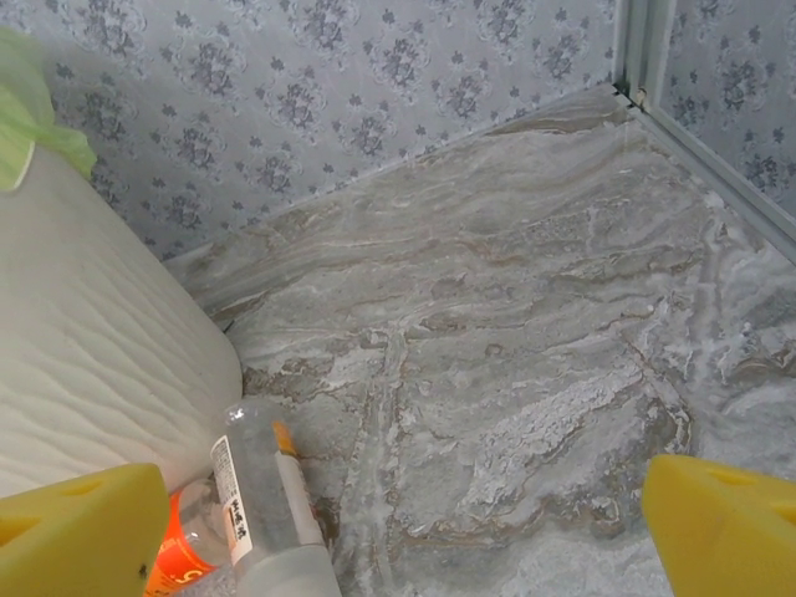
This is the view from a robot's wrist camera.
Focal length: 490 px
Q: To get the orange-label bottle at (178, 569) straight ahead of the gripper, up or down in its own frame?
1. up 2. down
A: 2
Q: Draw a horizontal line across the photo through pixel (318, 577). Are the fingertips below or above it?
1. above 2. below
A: 1
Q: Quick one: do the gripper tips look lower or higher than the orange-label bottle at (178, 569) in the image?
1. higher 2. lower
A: 1
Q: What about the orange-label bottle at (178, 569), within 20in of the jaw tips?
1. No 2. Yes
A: 2
